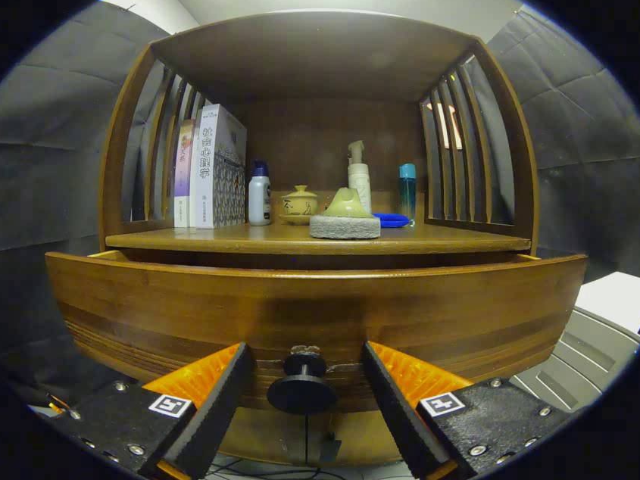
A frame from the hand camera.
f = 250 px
Which is further into the scene, the spot at x=355, y=290 or the blue cloth @ x=391, y=219? -> the blue cloth @ x=391, y=219
Ranking the grey sponge @ x=344, y=226 and the slim teal bottle @ x=407, y=190 by distance from the camera, which comes out farther? -> the slim teal bottle
Please tell me the depth of the pale pump bottle @ x=359, y=175 as seen from the camera. A rough figure will do. -> roughly 47 centimetres
Tell me how far it is between the drawer @ x=155, y=307 and the slim teal bottle @ x=407, y=190. A rough figure will do. -> roughly 47 centimetres
Not the pixel distance, the real one: how far is the blue cloth @ x=391, y=219 from the pale pump bottle @ x=359, y=175? A rough figure will do. -> roughly 13 centimetres
Does the white bottle @ x=260, y=195 or the table @ x=269, y=241 sit farther from the camera? -> the white bottle
